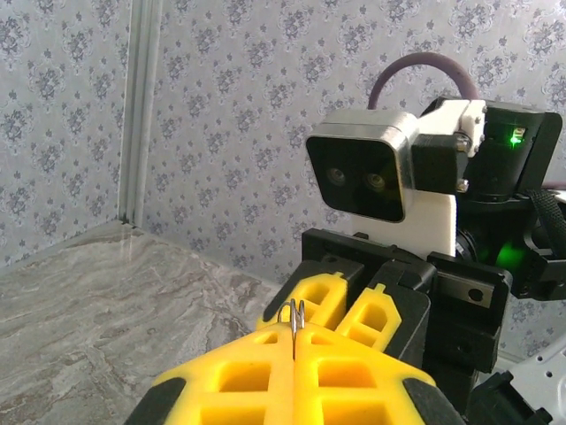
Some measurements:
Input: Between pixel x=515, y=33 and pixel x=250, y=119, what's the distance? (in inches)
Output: 18.9 in.
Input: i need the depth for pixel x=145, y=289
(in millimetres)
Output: 608 mm.
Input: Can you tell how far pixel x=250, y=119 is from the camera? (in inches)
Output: 28.2 in.
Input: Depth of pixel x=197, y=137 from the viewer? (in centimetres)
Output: 76.3 cm.
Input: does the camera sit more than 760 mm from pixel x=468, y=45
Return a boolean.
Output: False
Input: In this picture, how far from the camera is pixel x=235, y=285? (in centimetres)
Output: 68.6 cm.
